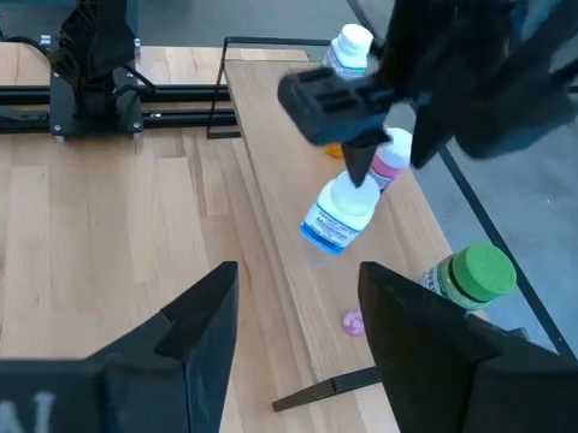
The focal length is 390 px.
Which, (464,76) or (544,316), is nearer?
(464,76)

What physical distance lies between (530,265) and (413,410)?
75.73 inches

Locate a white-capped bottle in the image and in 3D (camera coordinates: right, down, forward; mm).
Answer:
(338, 215), at (42, -1, 342)

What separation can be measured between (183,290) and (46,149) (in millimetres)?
285

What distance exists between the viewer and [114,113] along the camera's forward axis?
54.9 cm

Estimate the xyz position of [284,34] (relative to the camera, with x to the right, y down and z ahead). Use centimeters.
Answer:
(-2.7, -98.6, 208.4)

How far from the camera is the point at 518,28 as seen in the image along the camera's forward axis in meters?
0.20

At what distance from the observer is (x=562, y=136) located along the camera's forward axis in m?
2.31

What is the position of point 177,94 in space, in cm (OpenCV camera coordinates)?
(-18.2, -19.9, 61.6)

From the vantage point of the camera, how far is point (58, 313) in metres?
0.42

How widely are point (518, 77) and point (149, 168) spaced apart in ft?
1.56

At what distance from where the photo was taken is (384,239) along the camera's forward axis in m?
0.42

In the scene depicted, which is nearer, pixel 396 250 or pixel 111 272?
pixel 396 250

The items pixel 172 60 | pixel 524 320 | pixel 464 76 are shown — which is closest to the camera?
pixel 464 76

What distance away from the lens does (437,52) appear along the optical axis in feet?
0.70

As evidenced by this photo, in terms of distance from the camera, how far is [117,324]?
43.4 centimetres

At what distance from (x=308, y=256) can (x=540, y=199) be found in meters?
1.99

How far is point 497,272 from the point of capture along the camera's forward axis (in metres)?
0.31

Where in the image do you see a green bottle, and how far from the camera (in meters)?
(466, 283), 0.311 meters

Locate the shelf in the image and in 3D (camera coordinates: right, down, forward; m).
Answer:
[271,206], at (-0.019, -0.011, 0.401)
